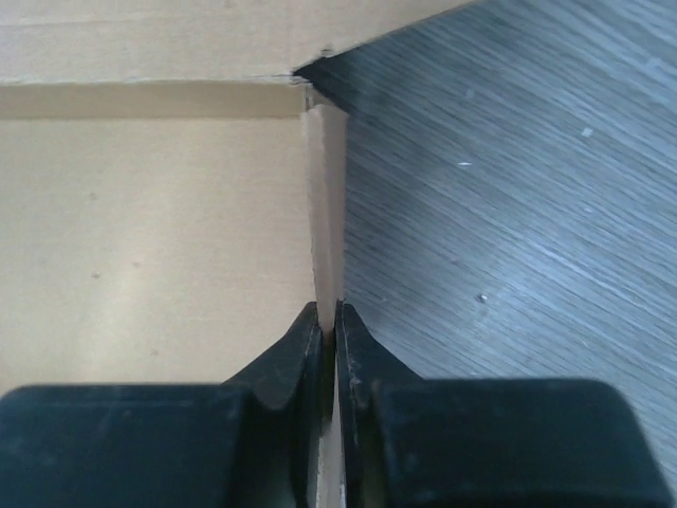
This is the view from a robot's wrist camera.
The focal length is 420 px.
the box at (x=172, y=166) fingertip range (cm)	9.3
approach-axis distance from the gripper tips to the lid at (x=74, y=41) (cm)	8.5
the lid at (x=74, y=41) L/R of the fingertips	left
